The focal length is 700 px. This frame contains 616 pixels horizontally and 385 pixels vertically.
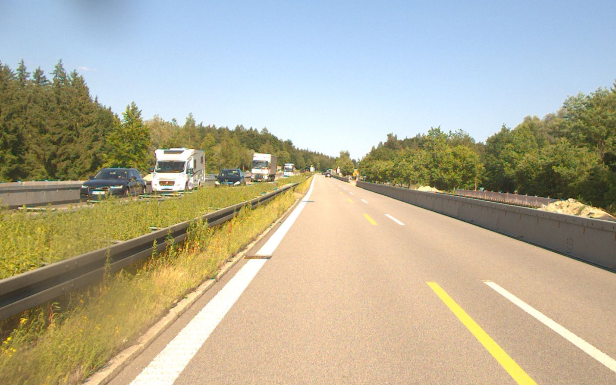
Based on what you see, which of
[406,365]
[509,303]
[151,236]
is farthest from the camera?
[151,236]

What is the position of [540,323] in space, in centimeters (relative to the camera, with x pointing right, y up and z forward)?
(245, -132, 724)

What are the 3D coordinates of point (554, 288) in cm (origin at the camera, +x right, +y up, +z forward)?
(342, -127, 952)

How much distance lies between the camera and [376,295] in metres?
8.97

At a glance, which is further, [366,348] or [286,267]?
[286,267]

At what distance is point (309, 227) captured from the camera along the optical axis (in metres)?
20.7

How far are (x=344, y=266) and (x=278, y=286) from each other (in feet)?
7.51

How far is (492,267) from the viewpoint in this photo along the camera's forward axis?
11.8 meters

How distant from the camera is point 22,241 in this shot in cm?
594

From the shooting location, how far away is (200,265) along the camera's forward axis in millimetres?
10392

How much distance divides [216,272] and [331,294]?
188cm

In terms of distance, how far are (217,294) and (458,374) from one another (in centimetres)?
423

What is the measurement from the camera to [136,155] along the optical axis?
72.9 m

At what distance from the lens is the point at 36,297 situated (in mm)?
5647

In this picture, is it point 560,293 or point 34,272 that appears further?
point 560,293

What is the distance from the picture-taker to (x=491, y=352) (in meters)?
6.08

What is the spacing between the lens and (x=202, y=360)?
5.88 m

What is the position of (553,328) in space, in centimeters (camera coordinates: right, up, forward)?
(252, -134, 707)

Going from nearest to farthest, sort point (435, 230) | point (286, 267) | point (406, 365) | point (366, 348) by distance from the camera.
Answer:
point (406, 365), point (366, 348), point (286, 267), point (435, 230)

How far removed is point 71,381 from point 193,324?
2.56m

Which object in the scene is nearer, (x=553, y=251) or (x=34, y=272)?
(x=34, y=272)

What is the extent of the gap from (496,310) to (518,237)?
9.94m

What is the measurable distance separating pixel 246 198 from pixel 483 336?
14559 millimetres
